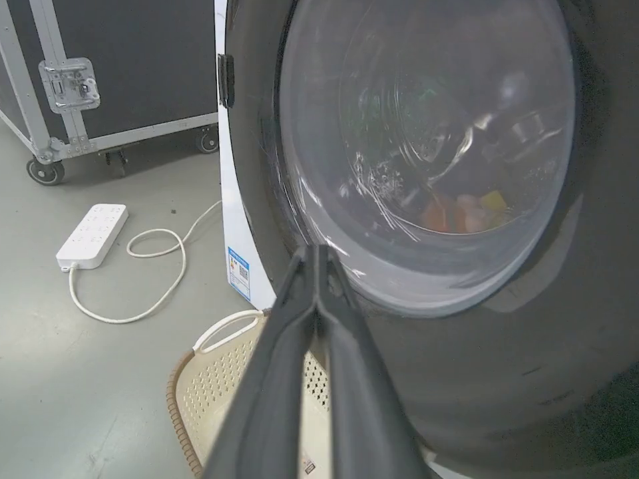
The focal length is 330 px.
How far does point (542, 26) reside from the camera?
224mm

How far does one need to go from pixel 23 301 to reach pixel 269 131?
0.67 meters

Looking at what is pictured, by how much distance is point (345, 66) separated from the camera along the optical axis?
35.4cm

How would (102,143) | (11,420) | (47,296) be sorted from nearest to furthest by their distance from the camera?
1. (11,420)
2. (47,296)
3. (102,143)

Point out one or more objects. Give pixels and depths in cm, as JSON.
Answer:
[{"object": "black wheeled flight case", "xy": [104, 74], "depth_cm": 83.5}, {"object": "door", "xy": [616, 320], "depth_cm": 20.8}]

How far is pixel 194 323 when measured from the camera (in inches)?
25.91

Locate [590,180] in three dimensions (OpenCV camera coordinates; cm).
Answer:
(17.1, -3.7, 20.5)

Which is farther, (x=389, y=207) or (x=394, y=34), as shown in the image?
(x=389, y=207)

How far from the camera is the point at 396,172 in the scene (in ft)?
1.22

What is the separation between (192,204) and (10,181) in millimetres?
615

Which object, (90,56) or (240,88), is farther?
(90,56)

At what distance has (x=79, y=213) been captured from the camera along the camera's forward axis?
89.8 centimetres

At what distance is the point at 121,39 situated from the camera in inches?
32.50

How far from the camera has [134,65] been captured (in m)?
0.88

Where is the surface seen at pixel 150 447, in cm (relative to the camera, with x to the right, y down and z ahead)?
(-25.6, 31.6, 47.6)

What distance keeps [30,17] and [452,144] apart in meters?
0.94

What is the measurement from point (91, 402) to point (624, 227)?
0.70m

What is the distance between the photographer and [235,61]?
1.233ft
